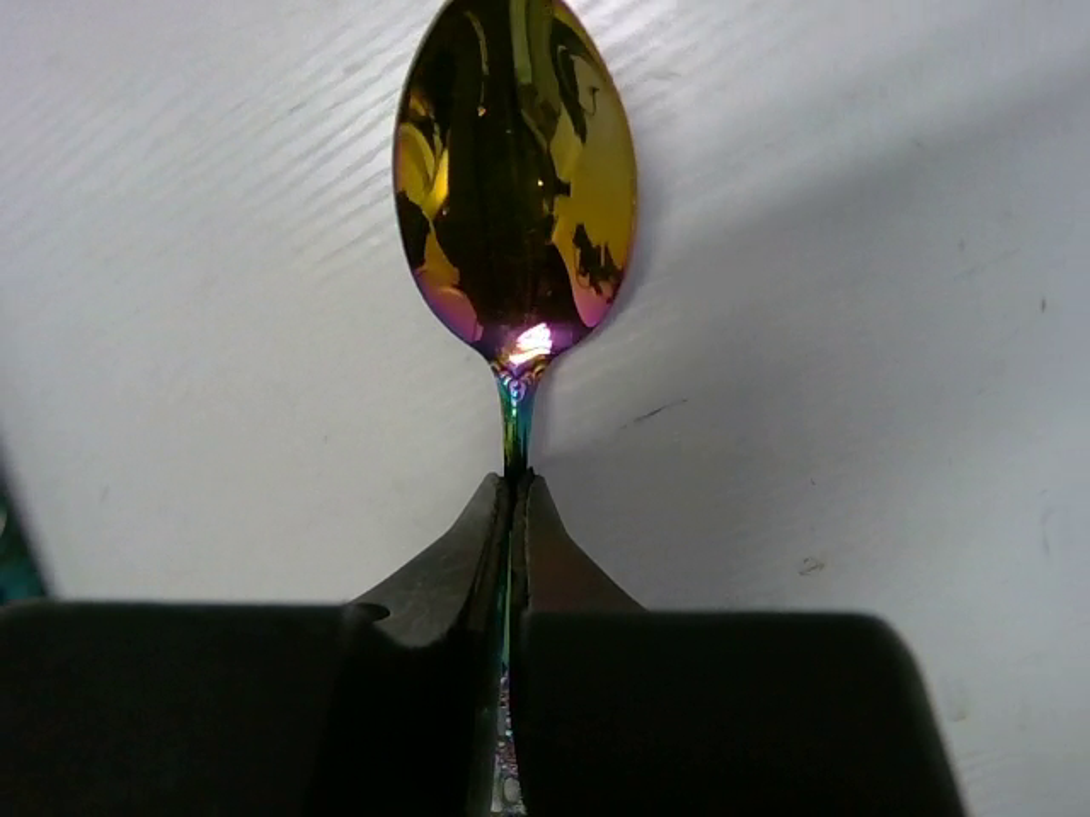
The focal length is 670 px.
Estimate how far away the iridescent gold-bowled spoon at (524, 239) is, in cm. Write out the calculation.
Actual size ≈ 4.3 cm
Opposite edges: (402, 239), (632, 239)
Apparent size = 632 − 402 = 230 px
Distance from the camera = focal length × actual size ÷ apparent size = 670 × 4.3 ÷ 230 = 12.5 cm
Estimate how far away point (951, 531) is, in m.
0.15
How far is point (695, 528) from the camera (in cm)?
15.3
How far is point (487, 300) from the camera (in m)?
0.13
